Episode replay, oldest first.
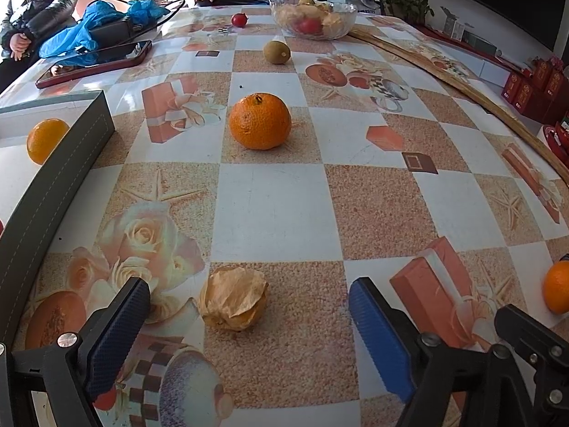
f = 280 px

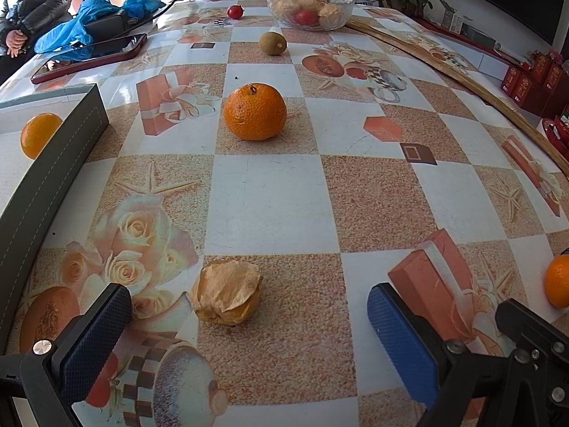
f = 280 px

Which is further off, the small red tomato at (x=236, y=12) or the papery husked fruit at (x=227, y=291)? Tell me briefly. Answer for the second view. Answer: The small red tomato, I'd say.
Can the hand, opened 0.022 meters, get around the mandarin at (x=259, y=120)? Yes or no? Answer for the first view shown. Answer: No.
